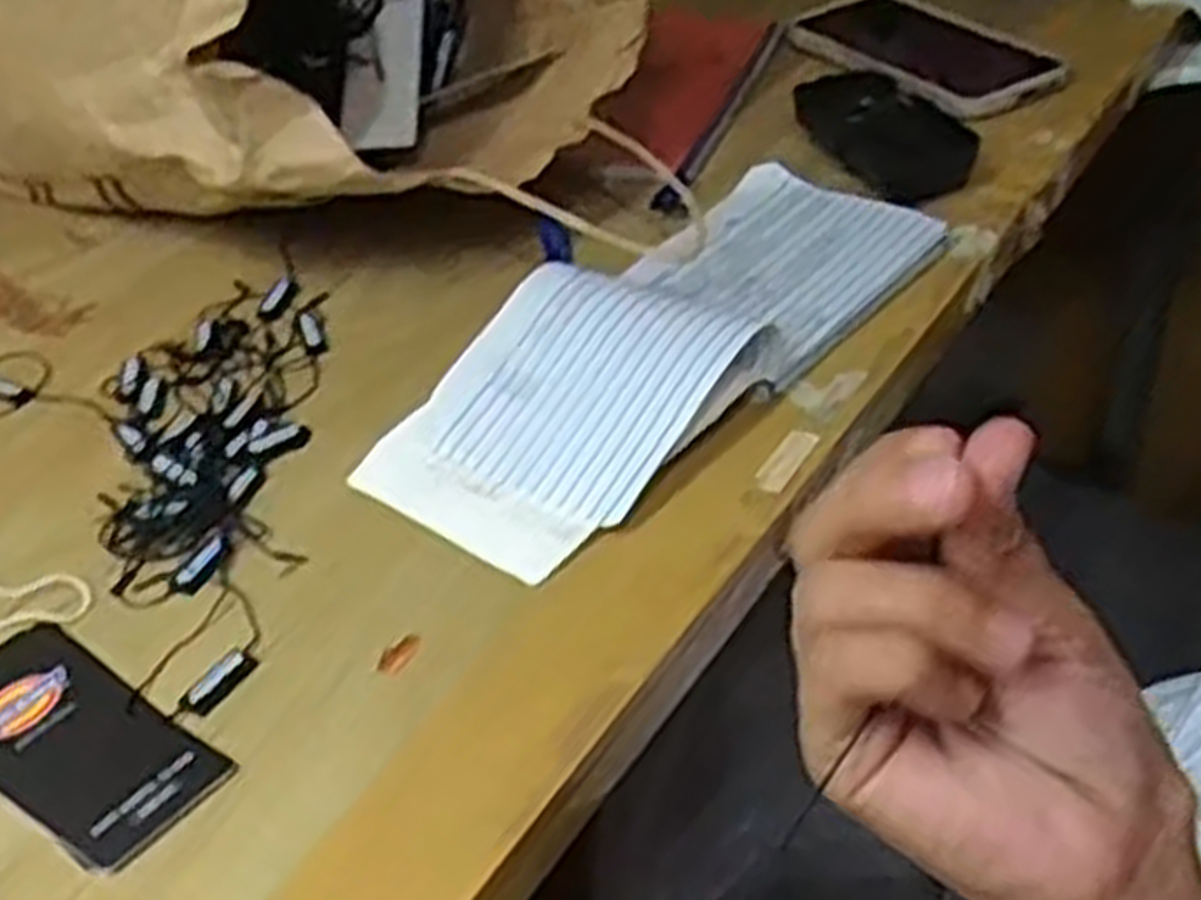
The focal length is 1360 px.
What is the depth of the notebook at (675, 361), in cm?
54.6
